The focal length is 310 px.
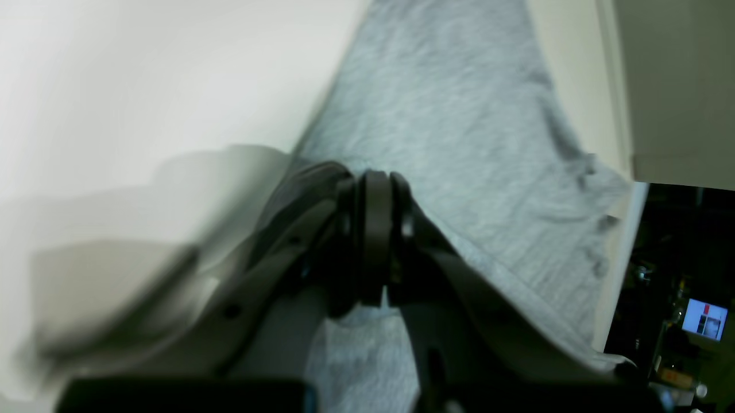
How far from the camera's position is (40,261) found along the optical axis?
4.10 inches

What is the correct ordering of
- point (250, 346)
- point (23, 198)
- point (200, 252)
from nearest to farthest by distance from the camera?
point (250, 346), point (23, 198), point (200, 252)

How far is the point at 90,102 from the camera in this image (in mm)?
109

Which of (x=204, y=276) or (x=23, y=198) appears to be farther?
(x=204, y=276)

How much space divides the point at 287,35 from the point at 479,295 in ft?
0.495

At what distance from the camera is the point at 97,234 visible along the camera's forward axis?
0.375ft

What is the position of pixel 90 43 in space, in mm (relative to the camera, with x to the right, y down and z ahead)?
(-99, -58, 107)

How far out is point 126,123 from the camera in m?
0.117

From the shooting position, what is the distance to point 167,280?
13.1 centimetres

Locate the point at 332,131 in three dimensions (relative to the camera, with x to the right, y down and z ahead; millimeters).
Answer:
(-22, -43, 169)

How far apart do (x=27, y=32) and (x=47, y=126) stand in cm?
3.0

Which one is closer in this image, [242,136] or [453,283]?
[453,283]

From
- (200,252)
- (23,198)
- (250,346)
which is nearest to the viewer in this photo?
(250,346)

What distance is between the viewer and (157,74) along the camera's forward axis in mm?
121

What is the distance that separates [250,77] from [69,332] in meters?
0.124

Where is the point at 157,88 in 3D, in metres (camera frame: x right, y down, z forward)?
(-0.085, -0.048, 0.122)

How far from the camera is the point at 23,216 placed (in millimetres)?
101

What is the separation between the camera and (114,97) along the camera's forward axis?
0.113 meters

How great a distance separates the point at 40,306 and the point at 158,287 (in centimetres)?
3.5

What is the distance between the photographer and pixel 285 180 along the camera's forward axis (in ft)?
0.523

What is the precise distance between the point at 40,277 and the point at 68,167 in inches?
1.52

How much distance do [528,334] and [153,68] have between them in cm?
15.2
